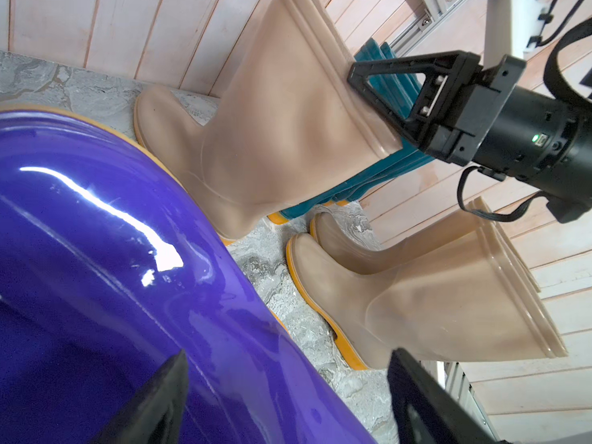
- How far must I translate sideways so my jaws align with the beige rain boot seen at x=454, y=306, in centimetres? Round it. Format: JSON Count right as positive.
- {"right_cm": 21}
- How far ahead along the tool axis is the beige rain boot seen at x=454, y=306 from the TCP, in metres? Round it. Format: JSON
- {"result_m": 0.19}
